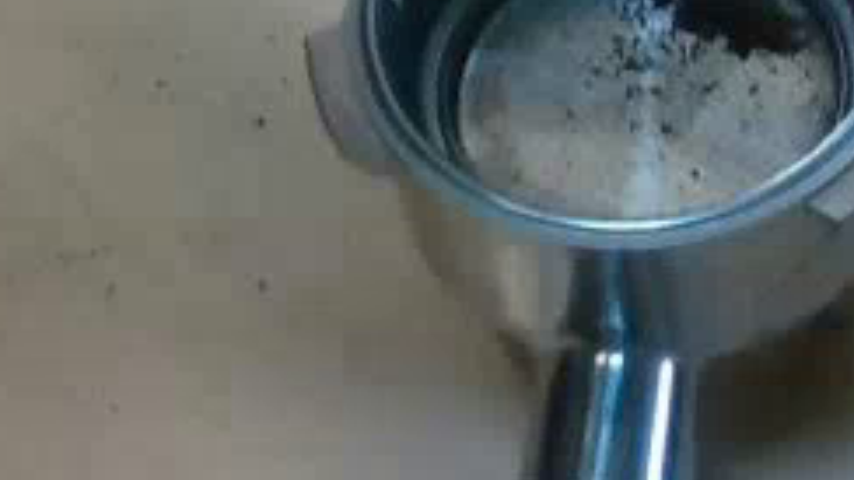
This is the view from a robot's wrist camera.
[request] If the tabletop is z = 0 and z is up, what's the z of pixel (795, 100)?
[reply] approx. 4.5 centimetres
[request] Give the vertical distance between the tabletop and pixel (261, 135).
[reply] approx. 0.0 centimetres
